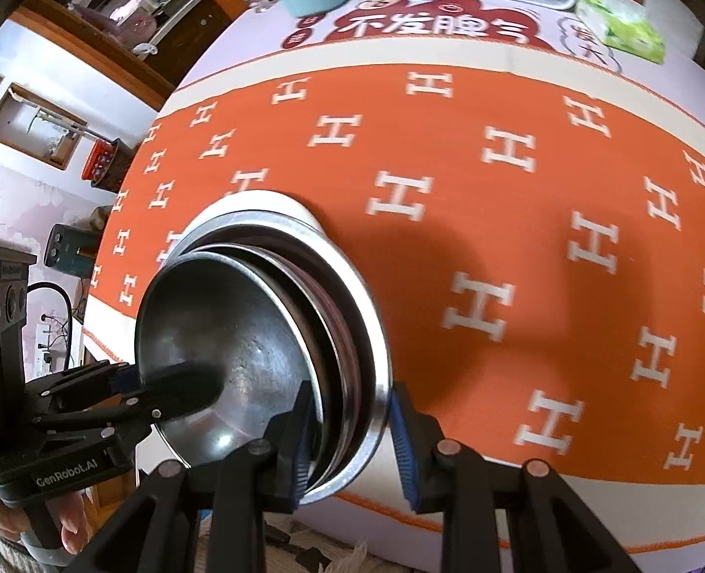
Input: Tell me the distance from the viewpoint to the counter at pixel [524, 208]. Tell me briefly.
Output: Seen from the camera, the counter at pixel [524, 208] lies at a depth of 20.8 centimetres.
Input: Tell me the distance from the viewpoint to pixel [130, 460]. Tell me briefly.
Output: Seen from the camera, pixel [130, 460] lies at a depth of 8.2 centimetres.
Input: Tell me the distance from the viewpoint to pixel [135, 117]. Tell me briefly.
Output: Seen from the camera, pixel [135, 117] lies at a depth of 101.1 centimetres.
